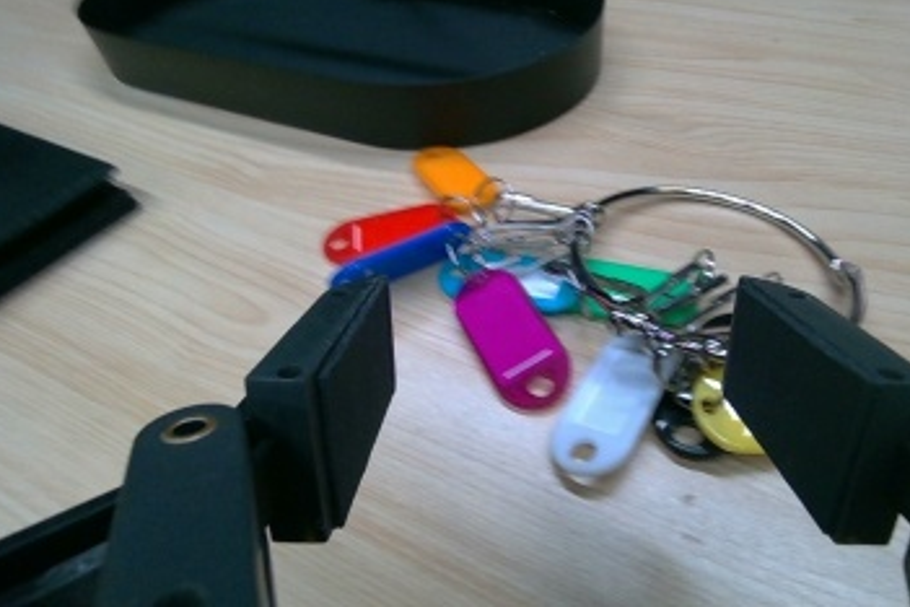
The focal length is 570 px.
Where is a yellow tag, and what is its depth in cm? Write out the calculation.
Position in the image: (719, 424)
Opposite edges: (700, 376), (737, 453)
Size in the image = sqrt((737 - 700)**2 + (453 - 376)**2) = 85 px
Physical size ~ 1.9 cm
Depth = focal length * physical size / size in the image = 570 * 1.9 / 85 = 12.7 cm
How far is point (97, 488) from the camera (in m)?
0.14
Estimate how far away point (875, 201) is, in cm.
19.8
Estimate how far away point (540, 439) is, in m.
0.14
